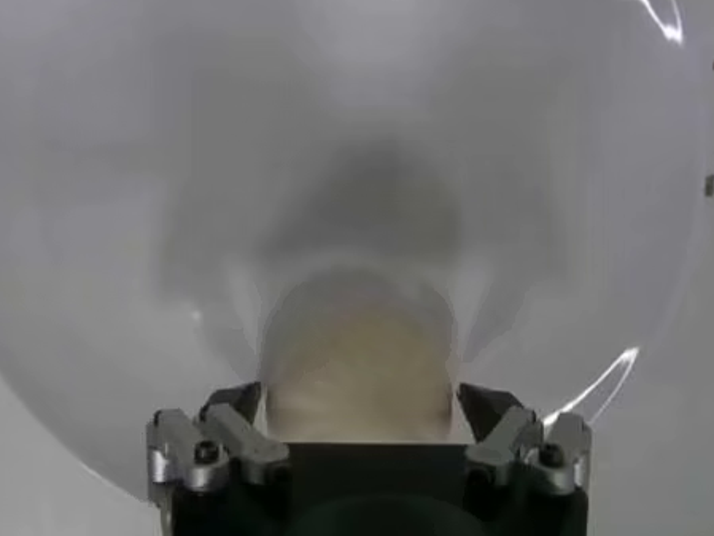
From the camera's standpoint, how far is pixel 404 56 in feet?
0.75

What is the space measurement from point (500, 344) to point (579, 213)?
7.1 centimetres

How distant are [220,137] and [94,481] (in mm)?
162

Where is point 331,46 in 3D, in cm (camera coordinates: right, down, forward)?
(-1.1, -9.5, 22.3)

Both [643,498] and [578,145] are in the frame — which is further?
[643,498]

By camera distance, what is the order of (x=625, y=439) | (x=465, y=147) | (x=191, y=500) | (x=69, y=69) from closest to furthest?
(x=191, y=500), (x=69, y=69), (x=465, y=147), (x=625, y=439)

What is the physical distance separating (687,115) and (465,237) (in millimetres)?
119

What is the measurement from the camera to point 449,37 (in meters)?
0.23

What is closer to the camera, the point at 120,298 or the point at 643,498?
the point at 120,298

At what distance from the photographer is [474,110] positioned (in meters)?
0.23

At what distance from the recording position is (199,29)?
0.21 m

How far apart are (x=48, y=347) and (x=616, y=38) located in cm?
27.7

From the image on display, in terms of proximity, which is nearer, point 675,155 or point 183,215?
point 183,215

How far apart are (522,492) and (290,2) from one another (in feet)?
0.66

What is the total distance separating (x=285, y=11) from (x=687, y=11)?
0.19m

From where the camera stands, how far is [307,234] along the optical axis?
9.03 inches

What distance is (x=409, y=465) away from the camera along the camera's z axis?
0.505 feet

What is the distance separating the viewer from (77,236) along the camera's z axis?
20.8cm

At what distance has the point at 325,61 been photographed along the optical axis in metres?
0.22

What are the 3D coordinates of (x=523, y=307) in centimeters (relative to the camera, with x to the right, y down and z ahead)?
(7.8, 1.9, 24.7)

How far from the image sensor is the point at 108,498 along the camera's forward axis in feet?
0.75

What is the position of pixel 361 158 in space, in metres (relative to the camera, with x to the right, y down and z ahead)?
(0.002, -0.048, 0.230)

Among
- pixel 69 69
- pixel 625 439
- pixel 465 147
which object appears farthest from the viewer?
pixel 625 439
